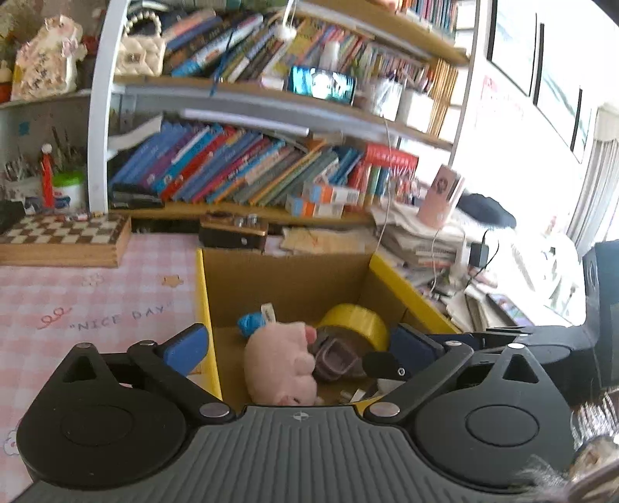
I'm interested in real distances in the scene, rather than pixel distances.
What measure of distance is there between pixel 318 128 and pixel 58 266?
71.5cm

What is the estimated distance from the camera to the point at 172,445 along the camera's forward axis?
0.148ft

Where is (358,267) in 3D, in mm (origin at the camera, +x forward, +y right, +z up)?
(391, 82, -13)

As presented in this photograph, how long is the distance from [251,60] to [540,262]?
1.991 m

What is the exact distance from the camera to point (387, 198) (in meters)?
0.783

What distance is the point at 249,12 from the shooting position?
17.78 inches

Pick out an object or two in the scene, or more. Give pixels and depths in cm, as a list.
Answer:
- pink checked mat (97,306): 33.6 cm

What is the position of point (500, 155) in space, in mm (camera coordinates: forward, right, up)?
(1241, 1116, 564)

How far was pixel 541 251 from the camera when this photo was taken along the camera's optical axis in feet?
4.900

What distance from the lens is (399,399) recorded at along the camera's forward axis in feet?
0.207

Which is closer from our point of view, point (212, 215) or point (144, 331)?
point (144, 331)

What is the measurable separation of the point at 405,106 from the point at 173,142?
570 mm

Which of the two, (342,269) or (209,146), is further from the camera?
(209,146)

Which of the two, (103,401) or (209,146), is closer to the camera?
(103,401)

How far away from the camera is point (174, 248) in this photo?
52.6 centimetres

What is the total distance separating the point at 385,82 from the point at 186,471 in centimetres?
73.0

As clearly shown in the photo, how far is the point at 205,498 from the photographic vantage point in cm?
3.4

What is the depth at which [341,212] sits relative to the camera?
0.757 meters
